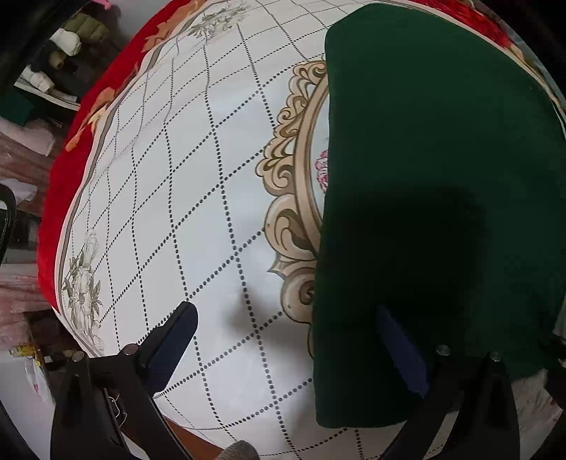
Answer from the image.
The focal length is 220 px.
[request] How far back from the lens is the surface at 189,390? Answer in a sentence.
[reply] The range from the camera to the surface at 189,390 is 135 millimeters.
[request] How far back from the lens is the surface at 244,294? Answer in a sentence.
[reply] The range from the camera to the surface at 244,294 is 146 millimeters.
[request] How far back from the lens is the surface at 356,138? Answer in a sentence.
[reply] The range from the camera to the surface at 356,138 is 118 millimeters.
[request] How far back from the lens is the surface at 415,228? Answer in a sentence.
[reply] The range from the camera to the surface at 415,228 is 105 millimeters.
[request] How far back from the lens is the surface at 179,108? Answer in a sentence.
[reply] The range from the camera to the surface at 179,108 is 181 millimeters.
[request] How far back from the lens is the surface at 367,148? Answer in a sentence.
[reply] The range from the camera to the surface at 367,148 is 115 millimeters.
